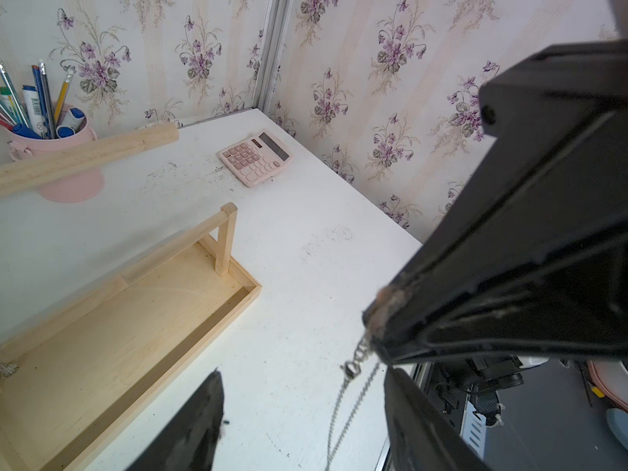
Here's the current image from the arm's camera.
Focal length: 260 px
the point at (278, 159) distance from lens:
0.65 metres
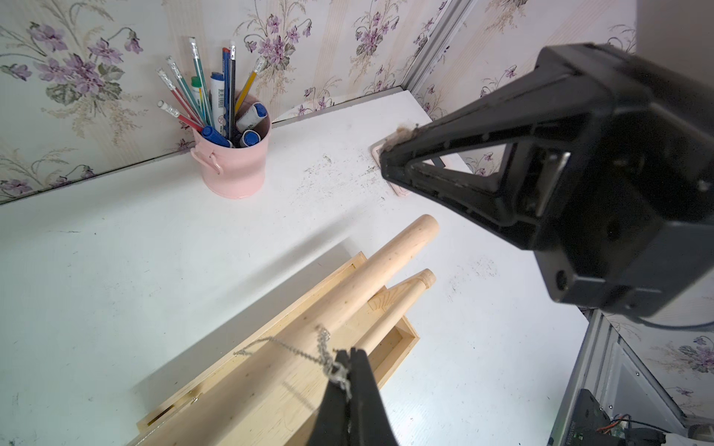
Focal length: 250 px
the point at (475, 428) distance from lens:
0.39 metres
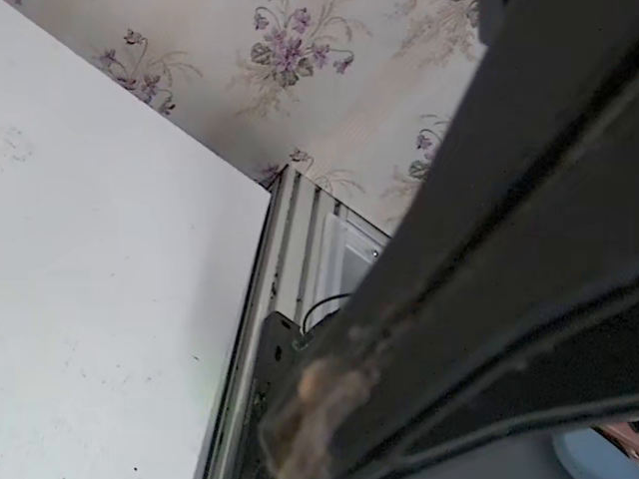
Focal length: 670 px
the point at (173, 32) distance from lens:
0.72 metres
